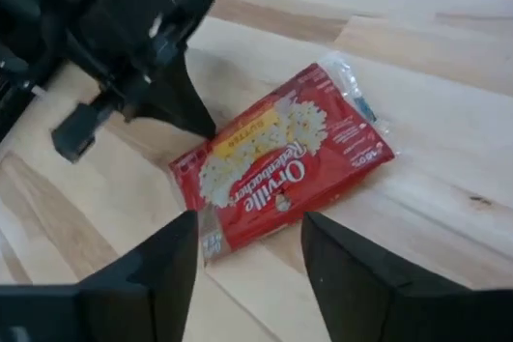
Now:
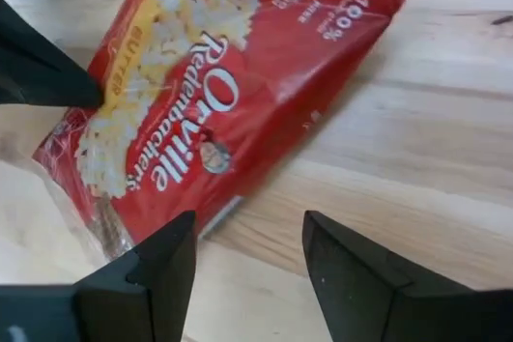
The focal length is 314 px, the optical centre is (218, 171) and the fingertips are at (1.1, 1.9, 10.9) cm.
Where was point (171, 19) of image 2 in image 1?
[282, 127]
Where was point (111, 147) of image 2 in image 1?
[222, 178]
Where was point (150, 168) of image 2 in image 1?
[244, 197]
